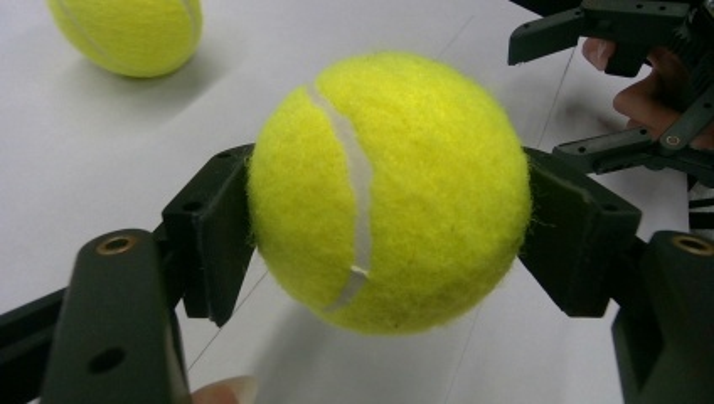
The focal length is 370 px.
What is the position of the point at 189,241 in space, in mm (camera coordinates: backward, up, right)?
(-74, -8, -34)

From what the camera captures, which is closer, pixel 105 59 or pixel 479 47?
pixel 105 59

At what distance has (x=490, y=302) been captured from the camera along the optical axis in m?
0.179

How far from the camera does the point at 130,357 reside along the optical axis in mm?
48

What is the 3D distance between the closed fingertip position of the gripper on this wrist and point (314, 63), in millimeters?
166

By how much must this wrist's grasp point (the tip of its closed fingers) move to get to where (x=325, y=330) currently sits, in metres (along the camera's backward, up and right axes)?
(-0.046, -0.059, -0.018)

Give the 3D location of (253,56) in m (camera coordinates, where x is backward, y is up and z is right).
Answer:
(-0.234, 0.094, -0.067)

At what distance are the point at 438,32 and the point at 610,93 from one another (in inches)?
6.15

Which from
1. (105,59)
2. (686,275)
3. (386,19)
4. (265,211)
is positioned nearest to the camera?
(686,275)

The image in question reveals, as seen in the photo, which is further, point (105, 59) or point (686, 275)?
point (105, 59)

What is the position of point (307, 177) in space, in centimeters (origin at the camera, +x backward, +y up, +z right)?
(-7.7, 0.5, -1.0)

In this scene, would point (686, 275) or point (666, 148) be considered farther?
point (666, 148)

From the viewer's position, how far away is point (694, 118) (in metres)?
0.170

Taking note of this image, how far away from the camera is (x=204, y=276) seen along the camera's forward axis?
3.04 inches

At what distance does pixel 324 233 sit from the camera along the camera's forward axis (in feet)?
0.255

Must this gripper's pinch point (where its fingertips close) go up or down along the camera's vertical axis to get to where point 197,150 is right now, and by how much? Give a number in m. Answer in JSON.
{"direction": "up", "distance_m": 0.022}

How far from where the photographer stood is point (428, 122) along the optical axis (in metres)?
0.074

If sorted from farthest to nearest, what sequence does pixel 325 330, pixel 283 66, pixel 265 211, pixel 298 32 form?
pixel 298 32 → pixel 283 66 → pixel 325 330 → pixel 265 211

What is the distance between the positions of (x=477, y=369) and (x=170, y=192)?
0.161 meters

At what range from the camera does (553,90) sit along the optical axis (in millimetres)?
293

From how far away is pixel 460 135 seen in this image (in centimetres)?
7.5

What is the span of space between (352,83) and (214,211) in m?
0.040

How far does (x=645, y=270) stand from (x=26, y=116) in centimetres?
24.5

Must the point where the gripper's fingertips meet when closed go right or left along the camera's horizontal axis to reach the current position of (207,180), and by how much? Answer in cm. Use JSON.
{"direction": "left", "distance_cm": 4.0}

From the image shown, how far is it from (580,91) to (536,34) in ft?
0.385

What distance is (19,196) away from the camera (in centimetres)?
15.5

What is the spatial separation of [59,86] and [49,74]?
0.42 inches
